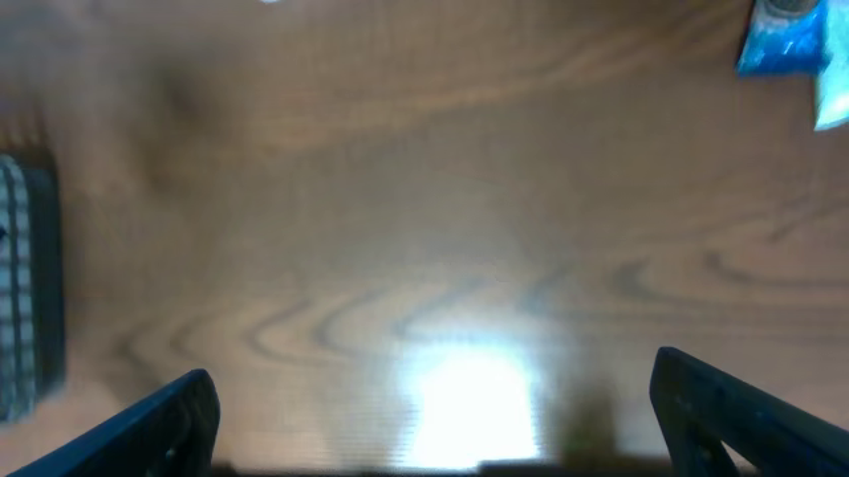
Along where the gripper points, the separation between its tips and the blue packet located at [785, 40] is 32cm.
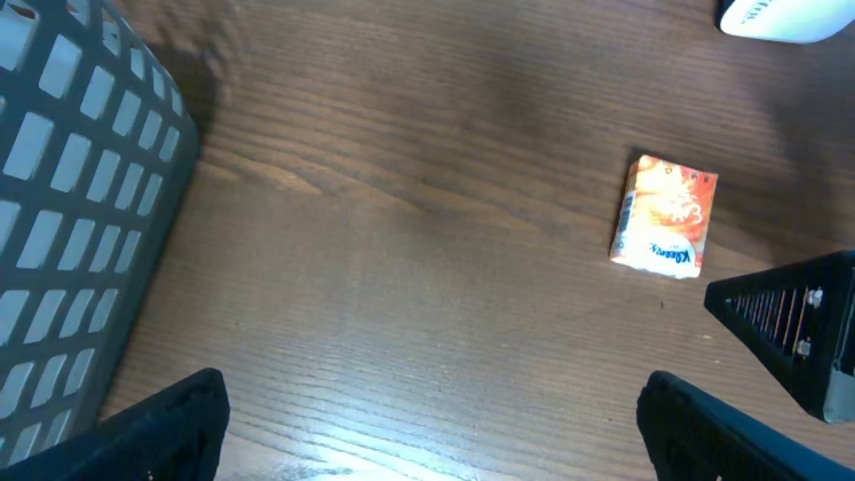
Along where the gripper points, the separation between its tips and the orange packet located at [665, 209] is 20cm.
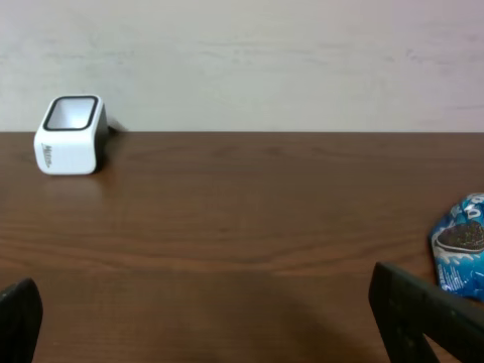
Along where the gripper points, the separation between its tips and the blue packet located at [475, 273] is 15cm.
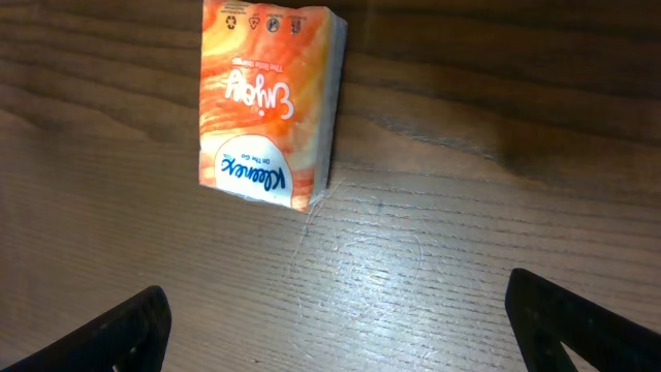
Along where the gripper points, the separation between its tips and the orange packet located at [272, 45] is 5cm.
